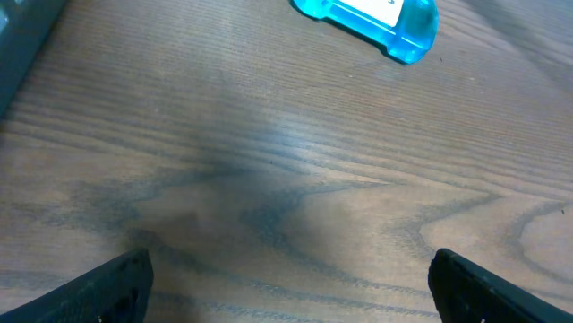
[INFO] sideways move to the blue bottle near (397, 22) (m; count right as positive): 0.094
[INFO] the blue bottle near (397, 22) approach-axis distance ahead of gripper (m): 0.207
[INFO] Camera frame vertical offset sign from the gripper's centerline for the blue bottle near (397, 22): up
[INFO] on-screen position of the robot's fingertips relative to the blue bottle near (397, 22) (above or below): below
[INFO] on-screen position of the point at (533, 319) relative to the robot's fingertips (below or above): below
